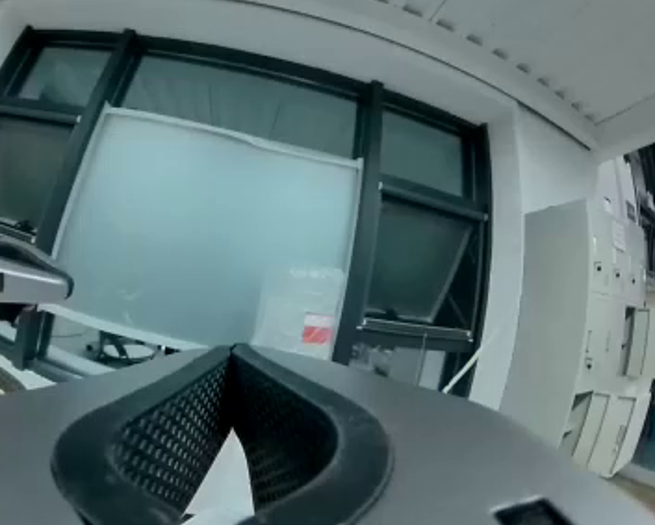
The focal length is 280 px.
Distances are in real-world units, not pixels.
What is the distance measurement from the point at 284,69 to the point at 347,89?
440 mm

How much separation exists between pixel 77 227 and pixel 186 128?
82.9 cm

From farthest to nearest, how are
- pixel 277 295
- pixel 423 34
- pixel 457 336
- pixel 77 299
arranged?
pixel 457 336 > pixel 423 34 > pixel 77 299 > pixel 277 295

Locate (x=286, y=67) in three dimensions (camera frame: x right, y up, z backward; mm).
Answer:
(-196, 1203, -1476)

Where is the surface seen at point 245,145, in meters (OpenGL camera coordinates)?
(-0.432, 0.643, -1.407)

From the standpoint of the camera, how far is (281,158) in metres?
1.480

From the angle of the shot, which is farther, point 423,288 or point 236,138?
point 423,288

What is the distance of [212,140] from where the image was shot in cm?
134.0

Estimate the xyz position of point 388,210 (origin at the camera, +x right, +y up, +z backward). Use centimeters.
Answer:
(38.3, 30.9, -175.3)

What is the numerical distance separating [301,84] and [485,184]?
1436 mm

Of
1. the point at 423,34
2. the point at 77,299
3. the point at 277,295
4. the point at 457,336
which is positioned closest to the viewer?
the point at 277,295

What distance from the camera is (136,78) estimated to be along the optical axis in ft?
4.047

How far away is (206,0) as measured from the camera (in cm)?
98.2

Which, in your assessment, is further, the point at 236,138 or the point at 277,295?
the point at 236,138

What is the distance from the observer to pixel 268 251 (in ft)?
4.801

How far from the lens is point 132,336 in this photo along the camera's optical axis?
1.216 metres

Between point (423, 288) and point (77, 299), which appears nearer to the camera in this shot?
point (77, 299)

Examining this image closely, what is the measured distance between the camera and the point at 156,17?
102.4 centimetres

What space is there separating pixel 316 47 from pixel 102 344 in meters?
2.184

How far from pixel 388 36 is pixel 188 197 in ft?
4.864

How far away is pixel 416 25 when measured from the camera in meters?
1.343

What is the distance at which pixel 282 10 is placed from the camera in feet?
3.701

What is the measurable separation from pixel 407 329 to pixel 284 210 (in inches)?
37.51
